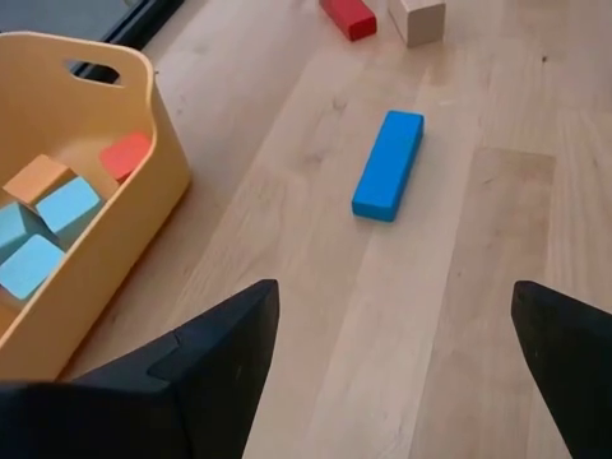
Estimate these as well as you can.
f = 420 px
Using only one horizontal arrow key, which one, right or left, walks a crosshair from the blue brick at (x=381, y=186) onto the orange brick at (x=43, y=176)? left
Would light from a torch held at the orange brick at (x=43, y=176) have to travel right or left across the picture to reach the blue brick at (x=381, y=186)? right
